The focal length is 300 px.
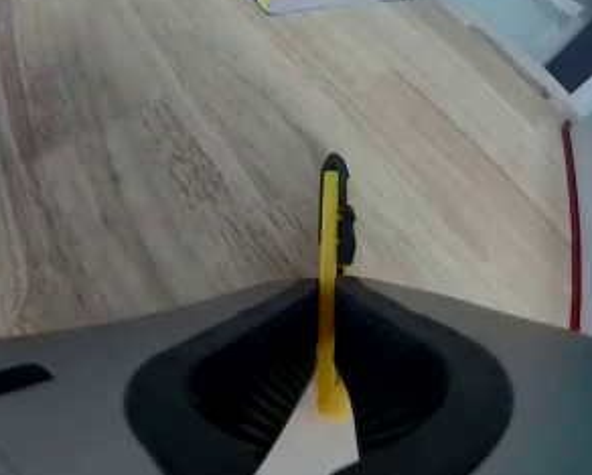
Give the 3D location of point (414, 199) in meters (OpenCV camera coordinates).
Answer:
(0.064, -0.018, 0.159)

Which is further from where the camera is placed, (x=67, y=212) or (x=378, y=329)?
(x=67, y=212)

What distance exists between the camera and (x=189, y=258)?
0.13 m

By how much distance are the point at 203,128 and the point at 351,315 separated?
0.11 meters

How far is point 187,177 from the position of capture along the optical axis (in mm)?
134

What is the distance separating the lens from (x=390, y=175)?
160 mm

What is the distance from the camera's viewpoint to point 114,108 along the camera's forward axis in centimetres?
13.3

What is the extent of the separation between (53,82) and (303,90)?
0.462 ft

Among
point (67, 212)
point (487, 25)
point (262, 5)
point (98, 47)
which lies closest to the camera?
point (67, 212)

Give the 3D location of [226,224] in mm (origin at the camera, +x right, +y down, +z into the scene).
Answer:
(-30, -5, 133)

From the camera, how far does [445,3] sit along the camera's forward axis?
24.6 cm

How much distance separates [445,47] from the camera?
21.4cm

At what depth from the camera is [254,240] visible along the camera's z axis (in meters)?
0.13

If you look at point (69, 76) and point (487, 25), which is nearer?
point (69, 76)

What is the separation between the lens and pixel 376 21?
7.92 inches

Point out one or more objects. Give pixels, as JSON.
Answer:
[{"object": "pen", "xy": [331, 232]}]

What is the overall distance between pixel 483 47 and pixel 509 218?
0.649 feet

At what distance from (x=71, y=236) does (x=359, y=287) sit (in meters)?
0.11
